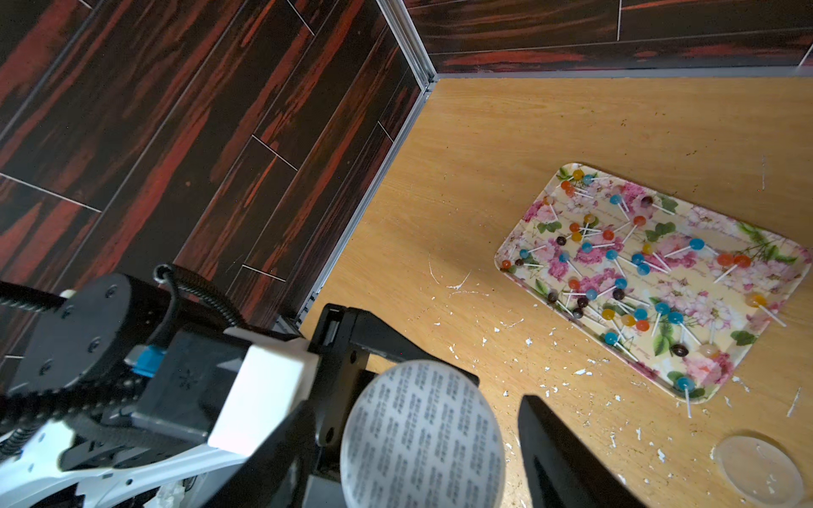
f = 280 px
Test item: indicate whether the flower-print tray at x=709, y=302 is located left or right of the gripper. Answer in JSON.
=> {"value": "right"}
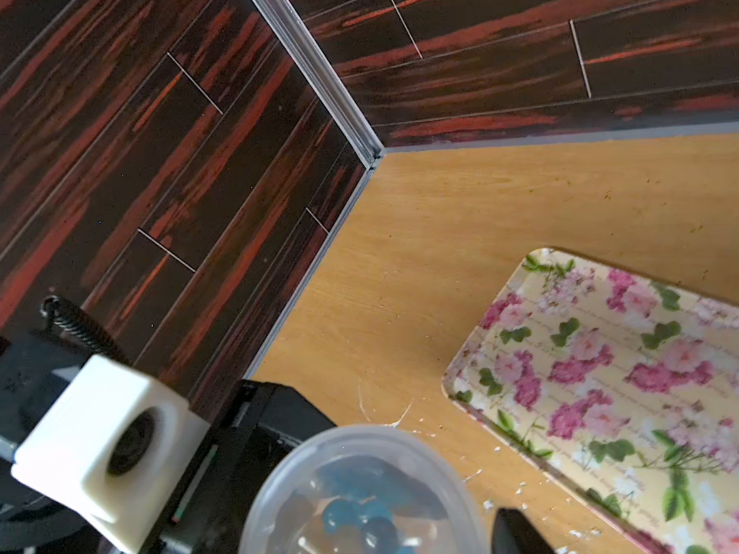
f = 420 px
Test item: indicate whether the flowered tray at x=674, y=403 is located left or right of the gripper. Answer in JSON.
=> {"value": "right"}
